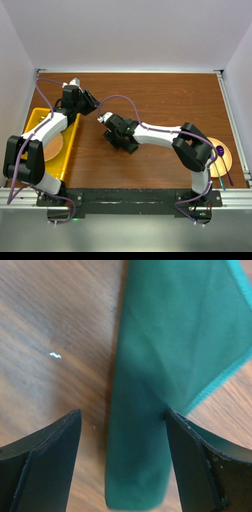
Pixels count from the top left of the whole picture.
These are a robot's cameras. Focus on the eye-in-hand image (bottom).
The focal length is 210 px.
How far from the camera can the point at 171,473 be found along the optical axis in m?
0.203

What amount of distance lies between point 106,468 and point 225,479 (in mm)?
132

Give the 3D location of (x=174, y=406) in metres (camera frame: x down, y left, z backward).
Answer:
(0.017, -0.040, -0.172)

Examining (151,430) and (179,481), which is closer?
(179,481)

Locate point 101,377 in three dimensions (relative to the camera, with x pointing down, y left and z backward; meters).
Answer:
(-0.007, 0.019, -0.164)

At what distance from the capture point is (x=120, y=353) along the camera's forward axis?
0.513 ft

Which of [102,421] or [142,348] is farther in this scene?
[102,421]

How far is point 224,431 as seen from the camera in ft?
0.642

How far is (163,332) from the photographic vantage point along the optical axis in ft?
0.511

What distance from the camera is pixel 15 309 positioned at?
142mm

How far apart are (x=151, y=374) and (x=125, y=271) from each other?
75 millimetres

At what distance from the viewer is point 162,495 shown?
188 mm

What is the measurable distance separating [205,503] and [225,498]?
0.051 ft

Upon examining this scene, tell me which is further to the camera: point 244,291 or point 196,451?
point 244,291

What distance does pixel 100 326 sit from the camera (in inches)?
6.02

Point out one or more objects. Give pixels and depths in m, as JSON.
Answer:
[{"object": "green napkin", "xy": [173, 354], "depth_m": 0.161}]

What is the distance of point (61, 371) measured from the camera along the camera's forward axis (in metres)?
0.159

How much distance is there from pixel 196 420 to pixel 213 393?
2.9 cm
